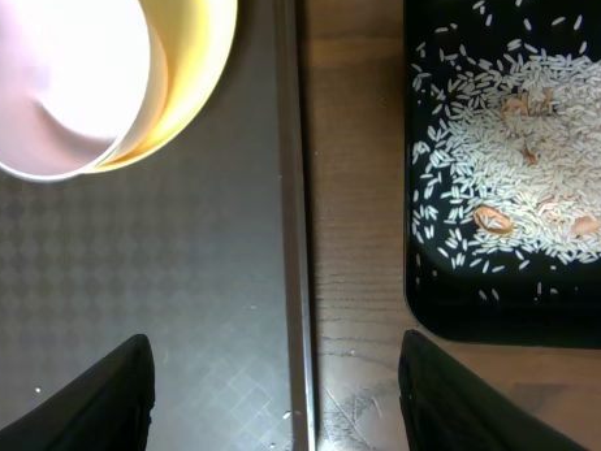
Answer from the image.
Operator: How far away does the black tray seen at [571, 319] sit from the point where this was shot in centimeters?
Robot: approximately 21.8 centimetres
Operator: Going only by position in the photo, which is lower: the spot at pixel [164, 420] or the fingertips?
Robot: the spot at pixel [164, 420]
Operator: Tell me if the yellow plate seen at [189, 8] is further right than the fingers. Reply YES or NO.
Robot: NO
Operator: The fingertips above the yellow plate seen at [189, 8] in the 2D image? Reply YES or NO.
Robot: NO
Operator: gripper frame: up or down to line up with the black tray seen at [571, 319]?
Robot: down
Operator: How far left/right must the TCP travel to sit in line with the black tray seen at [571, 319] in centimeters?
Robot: right 15.8 centimetres
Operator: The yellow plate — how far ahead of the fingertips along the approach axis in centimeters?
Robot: approximately 19.8 centimetres
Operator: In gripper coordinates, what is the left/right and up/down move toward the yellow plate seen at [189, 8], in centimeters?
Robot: left 4.7 centimetres, up 7.9 centimetres
